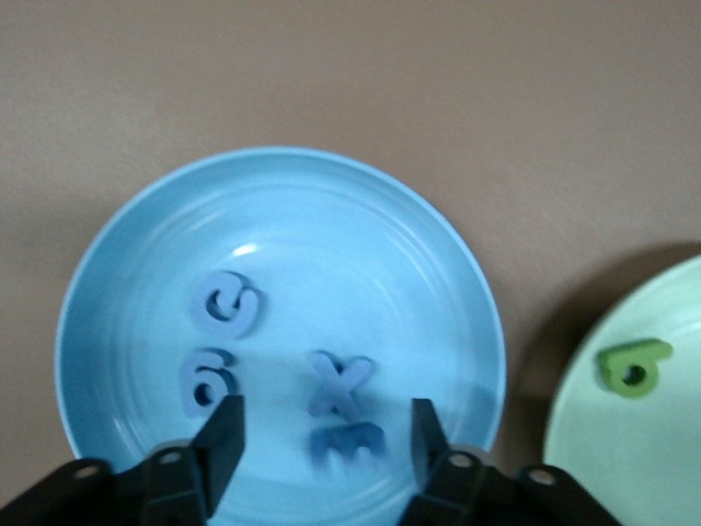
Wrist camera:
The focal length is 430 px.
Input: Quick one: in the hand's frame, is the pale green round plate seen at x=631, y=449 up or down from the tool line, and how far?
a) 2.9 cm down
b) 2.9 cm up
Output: a
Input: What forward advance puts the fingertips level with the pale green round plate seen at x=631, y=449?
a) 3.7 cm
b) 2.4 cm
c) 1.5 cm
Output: a
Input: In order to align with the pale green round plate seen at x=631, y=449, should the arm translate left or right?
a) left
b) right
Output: b
